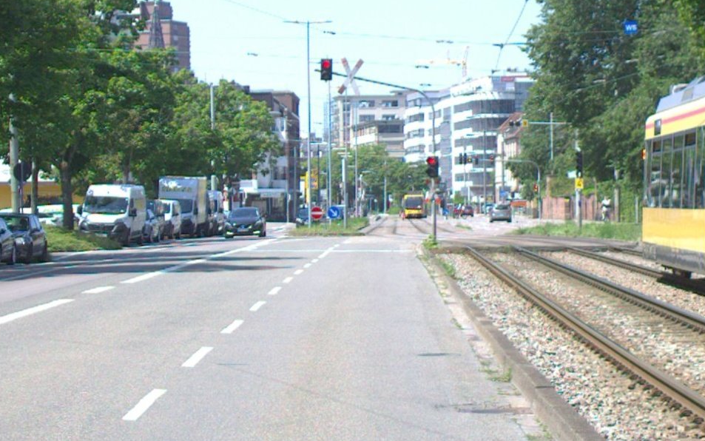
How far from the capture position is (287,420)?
1810cm

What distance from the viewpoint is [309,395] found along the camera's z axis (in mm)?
20466

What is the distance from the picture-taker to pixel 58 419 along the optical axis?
18039 mm

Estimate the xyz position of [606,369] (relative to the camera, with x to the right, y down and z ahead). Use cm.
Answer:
(234, 136, 2343)

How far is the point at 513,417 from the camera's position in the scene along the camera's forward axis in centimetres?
1898

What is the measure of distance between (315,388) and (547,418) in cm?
283

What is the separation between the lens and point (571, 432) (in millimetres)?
17263

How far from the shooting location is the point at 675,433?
55.2 feet

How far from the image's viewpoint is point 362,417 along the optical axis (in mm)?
18600

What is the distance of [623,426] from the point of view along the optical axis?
16.9m

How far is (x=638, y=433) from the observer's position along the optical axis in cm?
1634

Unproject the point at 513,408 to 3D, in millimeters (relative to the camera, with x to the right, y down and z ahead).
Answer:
(1254, 1460, 19799)

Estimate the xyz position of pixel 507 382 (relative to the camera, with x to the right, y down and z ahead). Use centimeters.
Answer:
(135, 141, 2216)
